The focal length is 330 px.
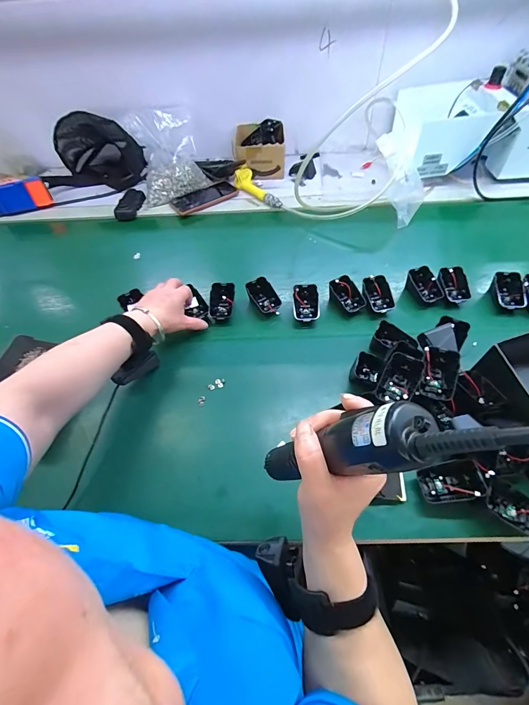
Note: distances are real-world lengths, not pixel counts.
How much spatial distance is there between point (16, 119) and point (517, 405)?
1418mm

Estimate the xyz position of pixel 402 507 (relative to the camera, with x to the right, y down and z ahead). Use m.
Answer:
(0.172, 0.194, 0.411)

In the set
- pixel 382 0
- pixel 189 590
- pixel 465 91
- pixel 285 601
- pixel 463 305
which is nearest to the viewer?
pixel 189 590

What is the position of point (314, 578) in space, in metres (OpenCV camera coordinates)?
(0.040, 0.182, 0.265)

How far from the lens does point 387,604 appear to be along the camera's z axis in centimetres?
56.7

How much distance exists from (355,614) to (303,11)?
105.5cm

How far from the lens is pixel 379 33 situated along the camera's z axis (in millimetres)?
770

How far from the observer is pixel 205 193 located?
85.5 cm

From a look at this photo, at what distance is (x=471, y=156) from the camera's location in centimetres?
75.3

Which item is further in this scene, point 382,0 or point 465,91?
point 465,91

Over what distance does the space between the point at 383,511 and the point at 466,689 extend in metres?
0.361

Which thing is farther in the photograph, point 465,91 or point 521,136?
point 465,91

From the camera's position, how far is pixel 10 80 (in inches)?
33.99

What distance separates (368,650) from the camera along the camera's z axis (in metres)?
0.255

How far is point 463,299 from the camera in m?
0.587

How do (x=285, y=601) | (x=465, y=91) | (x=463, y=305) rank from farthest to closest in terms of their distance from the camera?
(x=465, y=91)
(x=463, y=305)
(x=285, y=601)

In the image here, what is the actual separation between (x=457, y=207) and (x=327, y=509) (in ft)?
2.663

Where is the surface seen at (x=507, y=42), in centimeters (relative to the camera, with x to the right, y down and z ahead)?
(54.7, -69.6, 74.0)

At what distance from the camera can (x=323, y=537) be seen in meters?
0.253

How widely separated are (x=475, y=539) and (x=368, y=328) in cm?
32.5

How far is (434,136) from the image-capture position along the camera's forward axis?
0.722 meters

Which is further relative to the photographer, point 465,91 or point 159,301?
point 465,91

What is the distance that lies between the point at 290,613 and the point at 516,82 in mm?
1136
